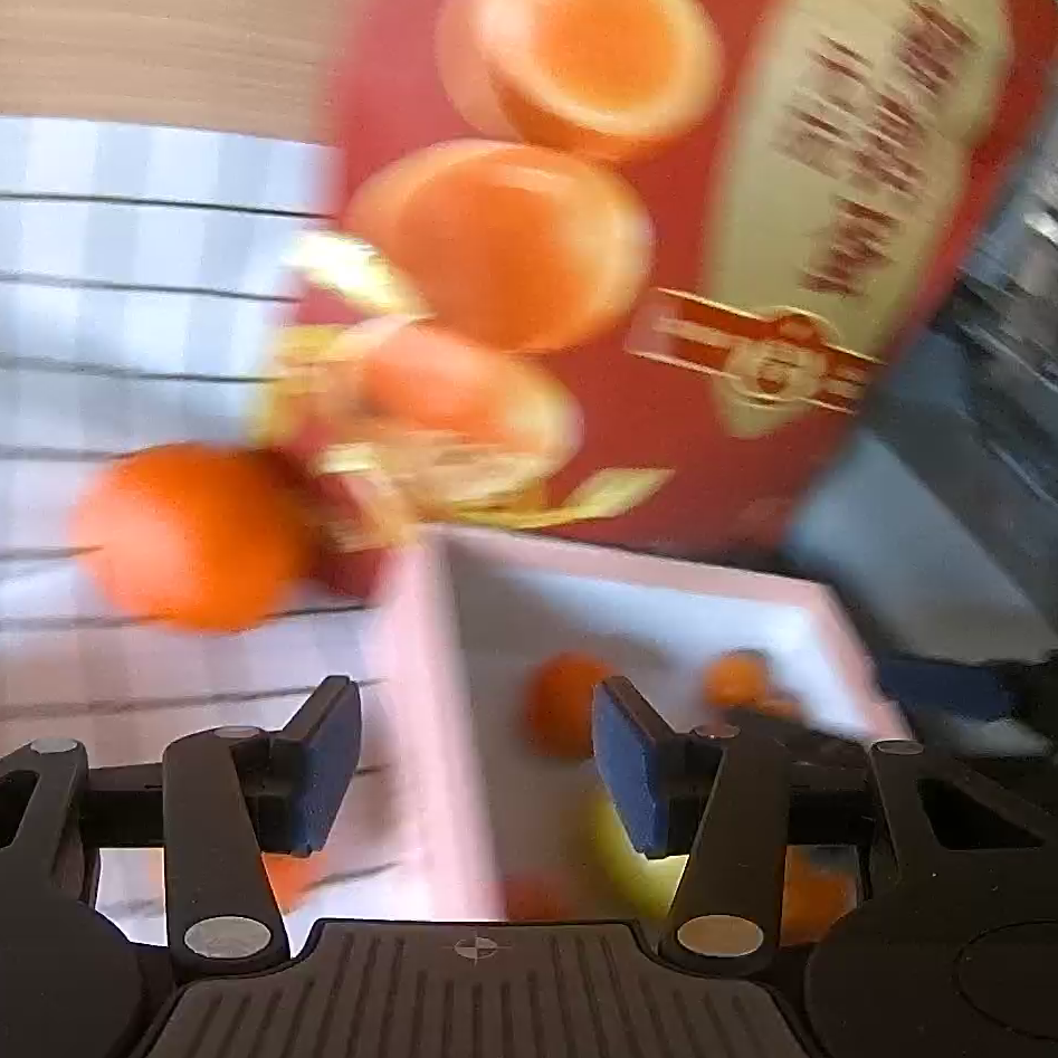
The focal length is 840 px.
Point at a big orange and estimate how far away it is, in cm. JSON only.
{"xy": [193, 534], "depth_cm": 27.0}
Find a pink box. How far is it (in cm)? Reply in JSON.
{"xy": [473, 604], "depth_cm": 31.4}
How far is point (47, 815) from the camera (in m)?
0.07
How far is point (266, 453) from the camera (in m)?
0.32
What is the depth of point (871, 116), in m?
0.25
